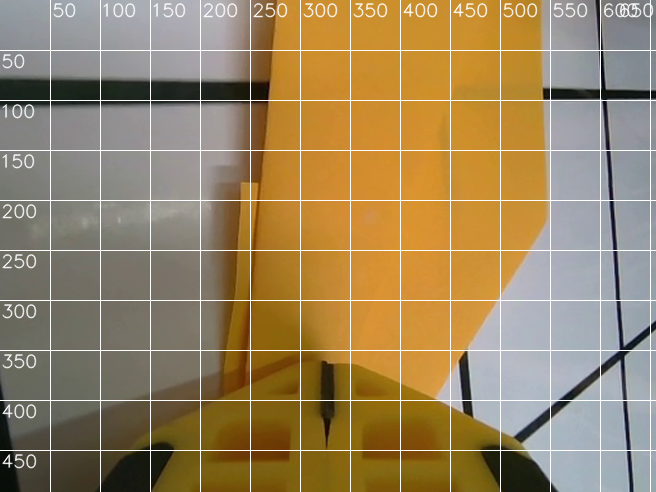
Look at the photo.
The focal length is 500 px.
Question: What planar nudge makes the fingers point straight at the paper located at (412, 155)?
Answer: 1.9 cm right, 3.3 cm up

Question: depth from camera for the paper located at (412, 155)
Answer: ~11.3 cm

